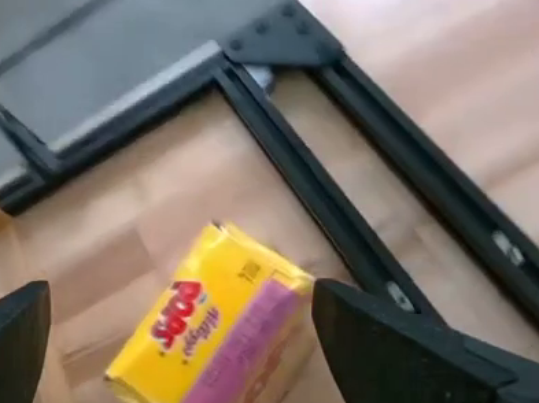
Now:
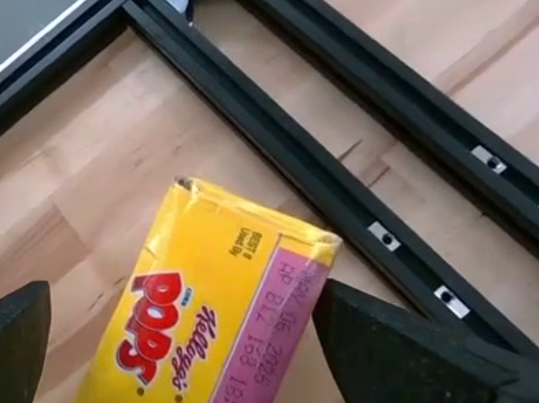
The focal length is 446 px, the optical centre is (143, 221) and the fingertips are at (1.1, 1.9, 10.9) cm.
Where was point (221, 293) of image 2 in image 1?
[225, 300]
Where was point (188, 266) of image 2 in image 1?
[208, 279]
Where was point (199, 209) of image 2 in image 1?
[224, 243]
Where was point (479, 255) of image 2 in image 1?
[488, 329]
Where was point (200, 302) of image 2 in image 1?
[211, 304]
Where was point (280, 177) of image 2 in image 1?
[321, 233]
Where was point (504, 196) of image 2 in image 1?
[515, 281]
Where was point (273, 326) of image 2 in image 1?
[256, 328]
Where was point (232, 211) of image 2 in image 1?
[245, 249]
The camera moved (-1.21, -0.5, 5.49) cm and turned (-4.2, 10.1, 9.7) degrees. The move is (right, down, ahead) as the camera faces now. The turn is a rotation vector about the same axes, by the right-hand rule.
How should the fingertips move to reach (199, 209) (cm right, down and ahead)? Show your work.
Same point in image 1: (224, 243)
Lens distortion: small
With the camera's turn undone = (224, 243) rotated by (4.2, -10.1, -9.7) degrees = (145, 203)
Parallax in x = 145 - 199 = -54 px
Pixels from centre = 145 - 143 = 2 px
Depth = (focal length × move right - pixels from centre × move ahead) / parallax = (446 × (-1.21) - 2 × 5.49) / (-54) = (-539.66 - 10.98) / (-54) = -550.64 / (-54) = 10.2 cm
Right of the camera = (x - centre x) × depth / focal length = (199 - 143) × 10.2 / 446 = 1.3 cm
Down from the camera = (y - centre y) × depth / focal length = (209 - 221) × 10.2 / 446 = -0.3 cm
Offset = (right, down, depth) - fingertips = (1.3, -0.3, 10.2) - (1.1, 1.9, 10.9) = (0.2, -2.2, -0.7) cm
Between the fingers? no
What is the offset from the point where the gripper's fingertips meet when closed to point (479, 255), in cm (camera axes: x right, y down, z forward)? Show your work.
Same point in image 1: (488, 329)
Lens distortion: small
With the camera's turn undone = (488, 329) rotated by (4.2, -10.1, -9.7) degrees = (383, 239)
Parallax in x = 383 - 479 = -96 px
Pixels from centre = 383 - 143 = 240 px
Depth = (focal length × move right - pixels from centre × move ahead) / parallax = (446 × (-1.21) - 240 × 5.49) / (-96) = (-539.66 - 1317.6) / (-96) = -1857.26 / (-96) = 19.3 cm
Right of the camera ≈ 14.7 cm
Down from the camera ≈ 1.5 cm
Offset = (right, down, depth) - fingertips = (14.7, 1.5, 19.3) - (1.1, 1.9, 10.9) = (13.6, -0.4, 8.4) cm
Between the fingers? no
